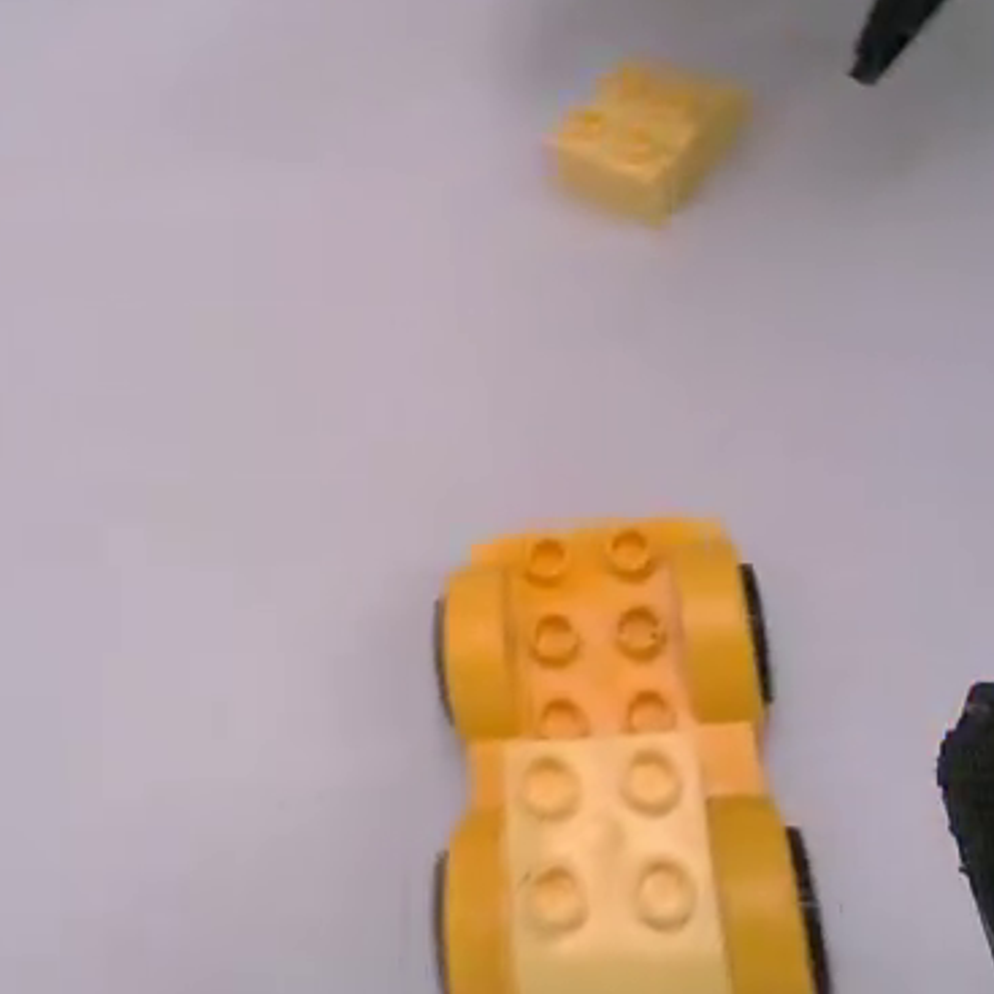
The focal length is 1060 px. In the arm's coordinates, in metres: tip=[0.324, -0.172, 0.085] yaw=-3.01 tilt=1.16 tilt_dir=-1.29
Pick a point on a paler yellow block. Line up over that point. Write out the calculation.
Paler yellow block: at (610, 878)
Going straight down, the gripper lands at: (614, 923)
Error right in the picture ≈ 0.000 m
Error up in the picture ≈ 0.006 m
Picture right, in the arm's axes = (cos(yaw), sin(yaw)) = (cos(-3.01), sin(-3.01)) = (-0.991, -0.131)
Picture up, in the arm's axes = (-sin(yaw), cos(yaw)) = (0.131, -0.991)
Move = error right × picture right + error up × picture up = 0.000 × (-0.991, -0.131) + 0.006 × (0.131, -0.991) = (0.001, -0.006) m
New position = tip + move = (0.324, -0.172) + (0.001, -0.006) = (0.325, -0.178) m
Distance to move = √(0.001² + (-0.006)²) = 0.006 m
Lined up to begin with (within 0.02 m)? 0.006 < 0.02, so yes
